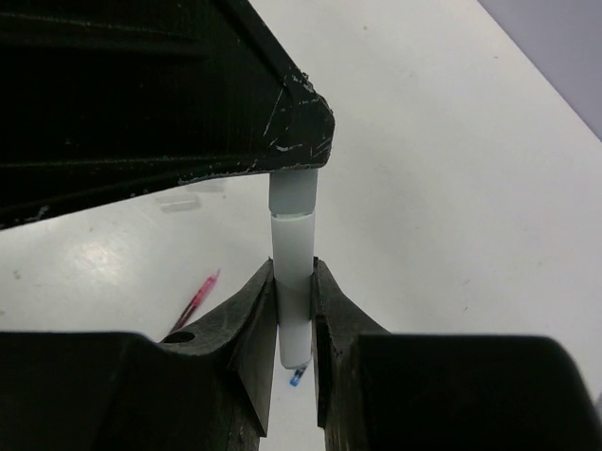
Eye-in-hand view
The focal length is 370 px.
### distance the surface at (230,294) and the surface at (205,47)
38.2 centimeters

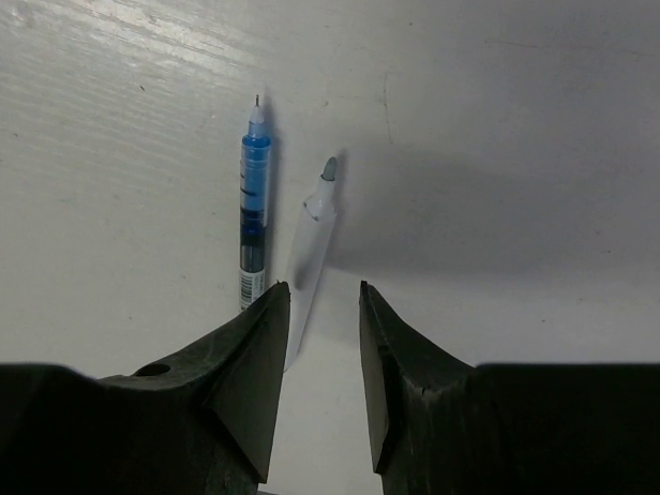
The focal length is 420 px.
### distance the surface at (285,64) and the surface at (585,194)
10.6 centimeters

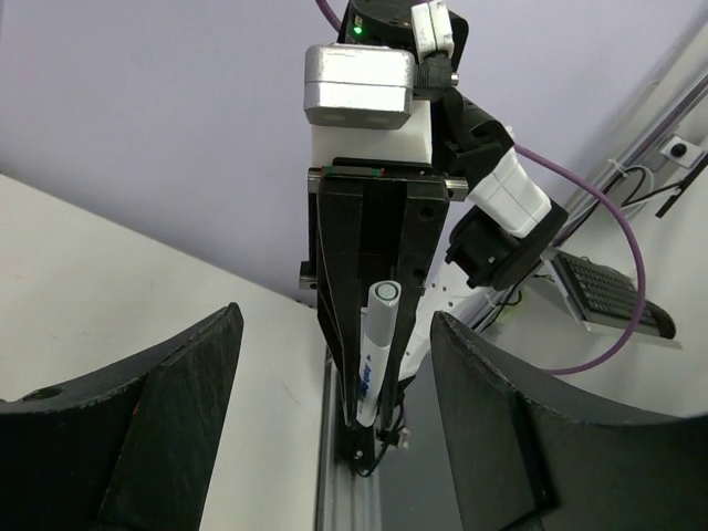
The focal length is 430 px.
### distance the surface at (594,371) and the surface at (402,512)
86.3 centimeters

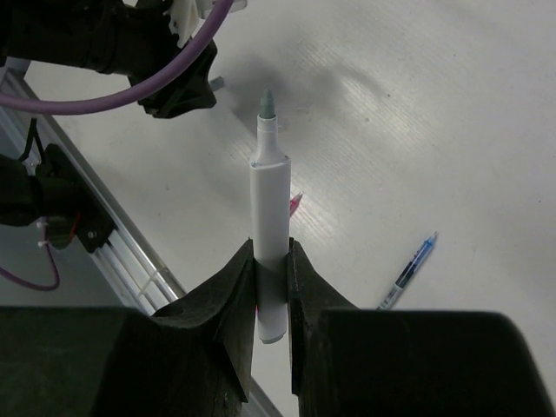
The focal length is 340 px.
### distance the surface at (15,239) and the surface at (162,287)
37.1 centimeters

